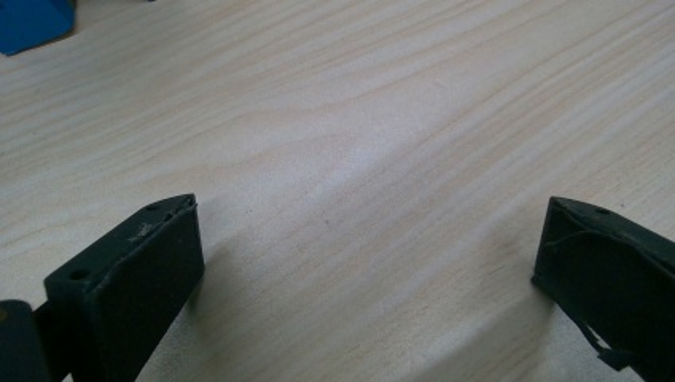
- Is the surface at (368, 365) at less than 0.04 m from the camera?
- No
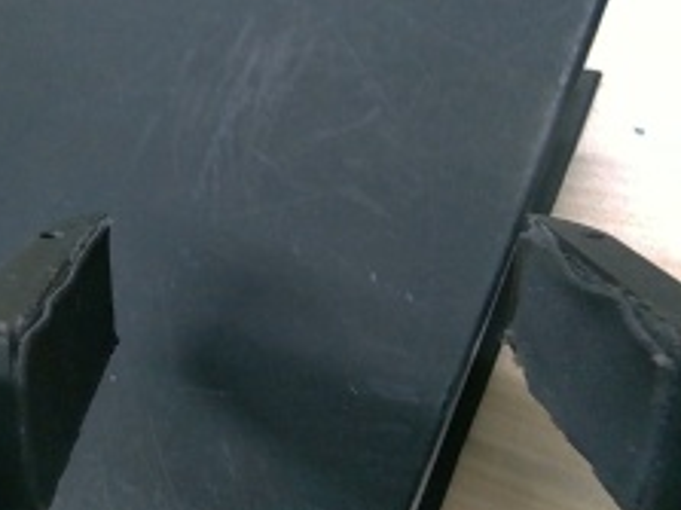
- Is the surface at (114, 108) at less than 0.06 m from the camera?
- No
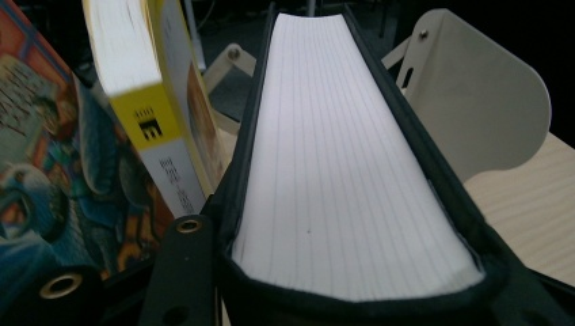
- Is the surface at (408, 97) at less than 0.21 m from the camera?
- No
